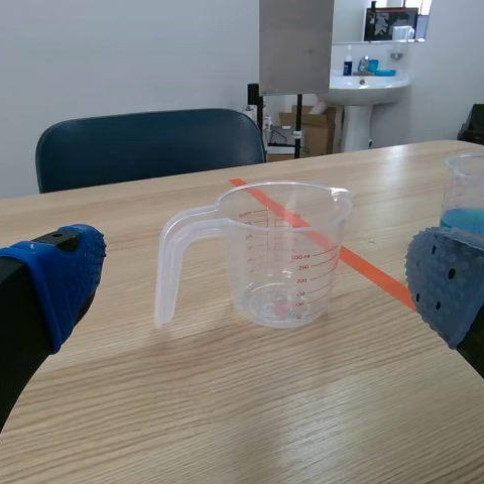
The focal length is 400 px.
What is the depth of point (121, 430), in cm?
21.4
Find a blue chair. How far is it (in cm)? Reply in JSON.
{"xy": [144, 147], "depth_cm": 69.0}
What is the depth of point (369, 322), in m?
0.295
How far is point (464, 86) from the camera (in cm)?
205.4
